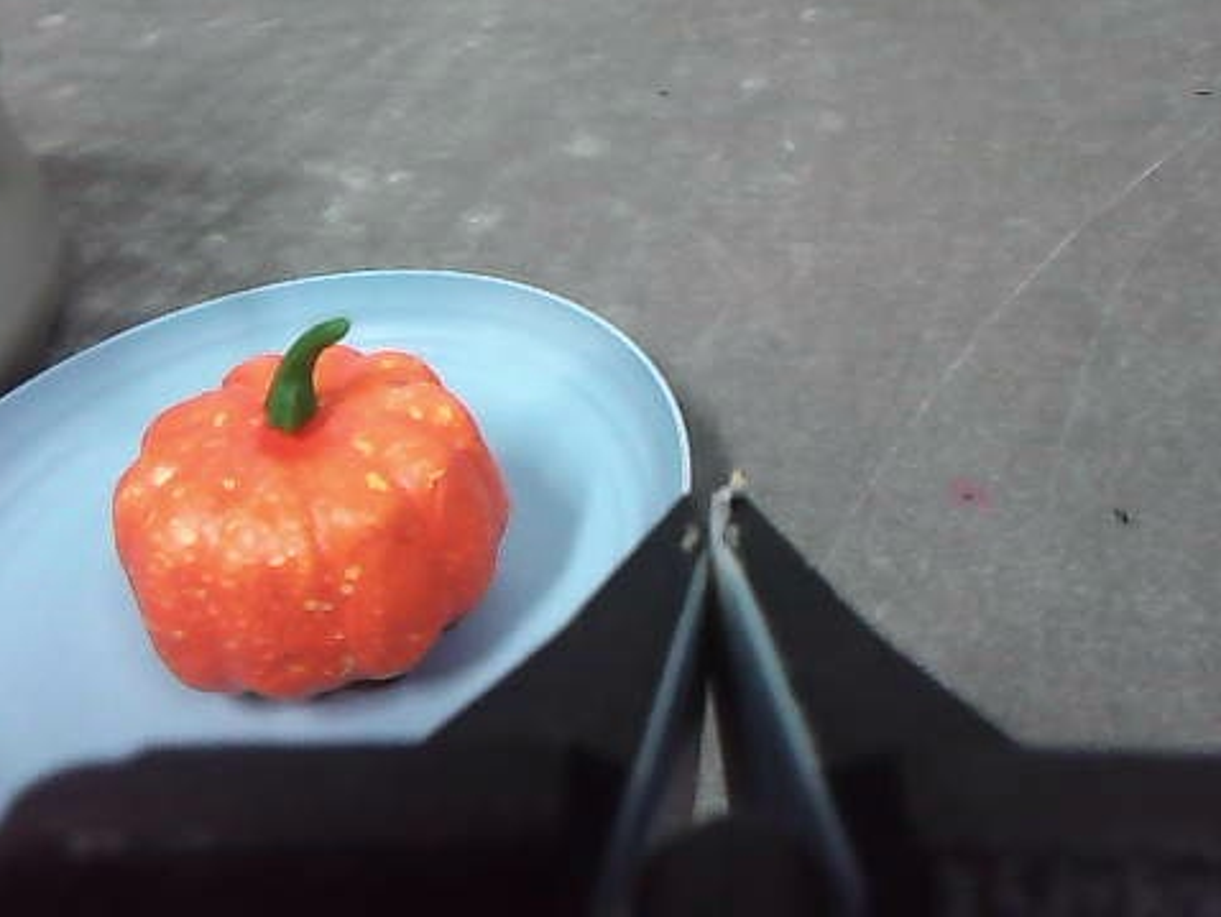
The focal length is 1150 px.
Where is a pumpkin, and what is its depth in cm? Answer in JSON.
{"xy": [310, 509], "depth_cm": 22.7}
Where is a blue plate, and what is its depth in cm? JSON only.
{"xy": [24, 673], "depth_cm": 26.3}
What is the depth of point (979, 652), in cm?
25.5
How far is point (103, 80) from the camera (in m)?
0.55
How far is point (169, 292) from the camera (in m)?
0.40
